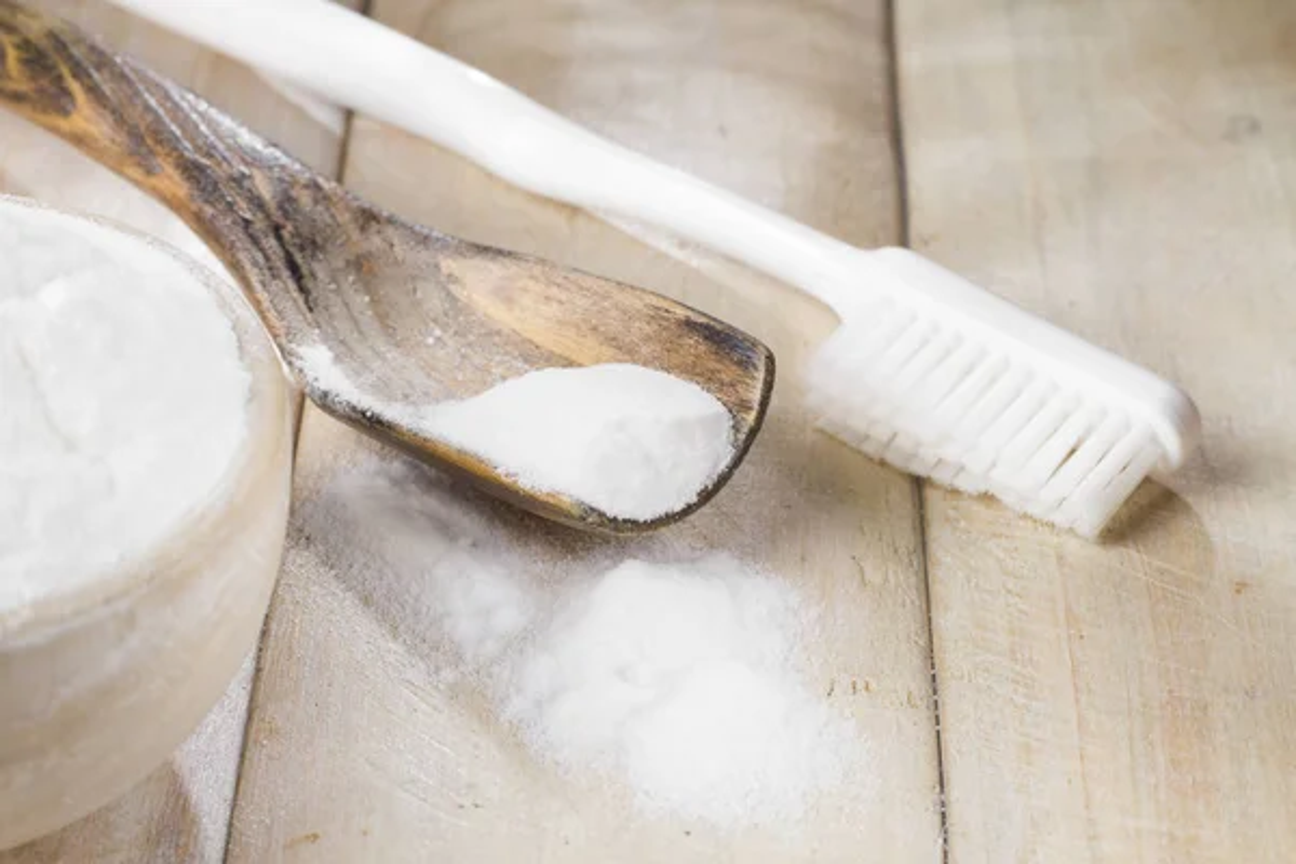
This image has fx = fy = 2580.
Distance of the pile of white powder at (605, 653) from the lens (cm)? No need to be exact. Just the number.
19
Distance of the toothbrush head from the lens (cm)? No need to be exact. Just the number.
21
Distance of the powder in spoon at (579, 433) from the lens (cm)? No need to be exact. Just the number.
19
Distance of the surface at (1081, 208) from the lens (cm)? No need to be exact. Just the number.
23
Distance of the surface at (718, 638) from the lens (cm)? No need to be exact. Just the number.
19
Distance of the surface at (1040, 102) from the lens (cm)? No need to be exact. Just the number.
24
Find the depth of the surface at (1102, 482). Answer in cm. No need to be exact. Just the number.
20
